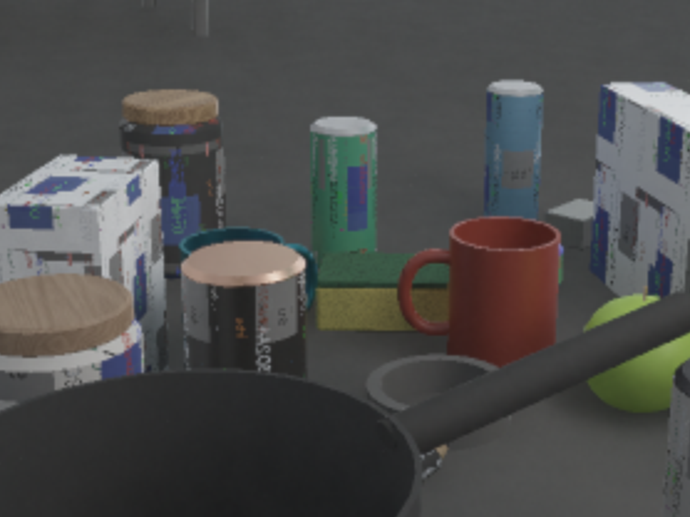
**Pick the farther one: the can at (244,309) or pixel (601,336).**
can at (244,309)

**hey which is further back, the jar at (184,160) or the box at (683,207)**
jar

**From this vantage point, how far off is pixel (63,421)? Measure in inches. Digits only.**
23.4

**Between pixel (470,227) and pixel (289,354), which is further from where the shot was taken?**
pixel (470,227)

